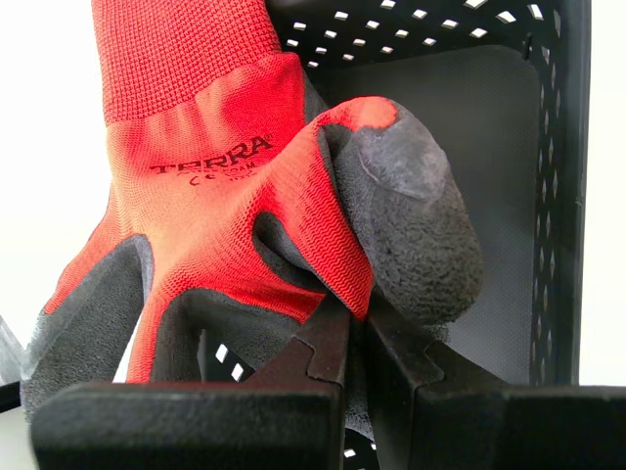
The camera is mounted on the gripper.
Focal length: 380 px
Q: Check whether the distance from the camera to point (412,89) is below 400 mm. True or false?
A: True.
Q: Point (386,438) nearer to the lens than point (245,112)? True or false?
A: True.
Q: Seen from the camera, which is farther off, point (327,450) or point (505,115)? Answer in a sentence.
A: That's point (505,115).
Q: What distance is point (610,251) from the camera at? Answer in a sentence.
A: I'd say 148 mm.
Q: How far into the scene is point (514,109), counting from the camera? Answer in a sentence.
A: It's about 155 mm away.
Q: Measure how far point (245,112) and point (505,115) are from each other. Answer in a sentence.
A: I get 106 mm.
